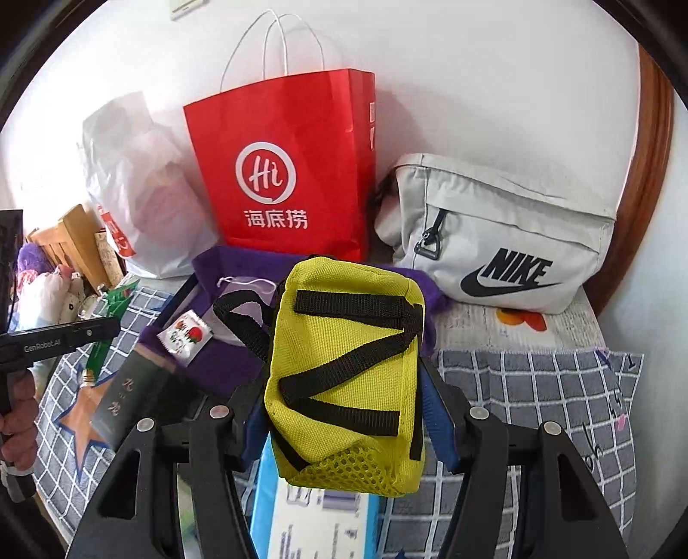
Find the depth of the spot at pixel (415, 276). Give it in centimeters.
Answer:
31.9
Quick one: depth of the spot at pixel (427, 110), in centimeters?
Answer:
29.9
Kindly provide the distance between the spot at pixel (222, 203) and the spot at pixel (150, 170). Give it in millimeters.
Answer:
132
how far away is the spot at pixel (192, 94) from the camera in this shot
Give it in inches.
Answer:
12.1
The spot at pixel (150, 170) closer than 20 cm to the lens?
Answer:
No.
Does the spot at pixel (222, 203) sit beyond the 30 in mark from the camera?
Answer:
No.
